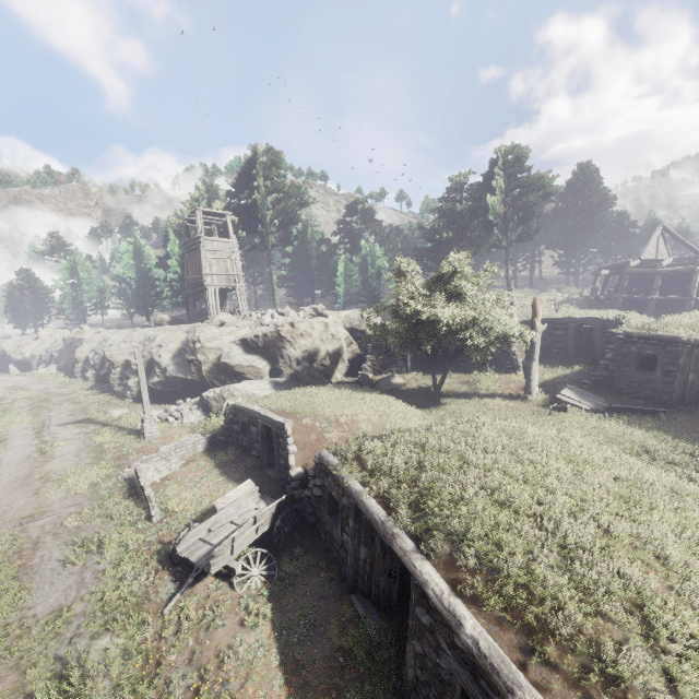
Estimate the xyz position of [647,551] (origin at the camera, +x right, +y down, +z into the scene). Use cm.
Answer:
(485, 329, 570)

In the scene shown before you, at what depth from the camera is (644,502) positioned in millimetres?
6805

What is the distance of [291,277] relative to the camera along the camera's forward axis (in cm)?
4350

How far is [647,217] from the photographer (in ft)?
185

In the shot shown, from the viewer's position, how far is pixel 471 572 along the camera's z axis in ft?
18.9

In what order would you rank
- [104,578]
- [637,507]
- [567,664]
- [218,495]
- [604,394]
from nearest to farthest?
1. [567,664]
2. [637,507]
3. [104,578]
4. [218,495]
5. [604,394]

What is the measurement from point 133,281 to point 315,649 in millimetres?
47045

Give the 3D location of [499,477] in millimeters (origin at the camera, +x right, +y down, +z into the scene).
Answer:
(3281, 2804, 7637)

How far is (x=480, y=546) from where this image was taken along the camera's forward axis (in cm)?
599

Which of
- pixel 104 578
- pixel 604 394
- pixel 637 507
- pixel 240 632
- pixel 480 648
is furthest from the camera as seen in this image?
pixel 604 394

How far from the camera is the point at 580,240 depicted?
1823 inches

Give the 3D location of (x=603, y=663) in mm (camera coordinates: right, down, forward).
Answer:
(3113, 3850, 4285)

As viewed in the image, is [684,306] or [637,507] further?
[684,306]

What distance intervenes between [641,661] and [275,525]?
27.0 feet

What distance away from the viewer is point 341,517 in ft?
30.3

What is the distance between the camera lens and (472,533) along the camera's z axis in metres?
6.31

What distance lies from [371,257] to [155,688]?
119ft

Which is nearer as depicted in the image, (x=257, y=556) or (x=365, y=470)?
(x=365, y=470)

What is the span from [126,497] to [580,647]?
1425 centimetres

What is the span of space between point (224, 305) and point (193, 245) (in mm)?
6053

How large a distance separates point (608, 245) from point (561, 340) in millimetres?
47493

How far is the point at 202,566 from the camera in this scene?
29.0ft

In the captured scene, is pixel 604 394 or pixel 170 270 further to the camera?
pixel 170 270
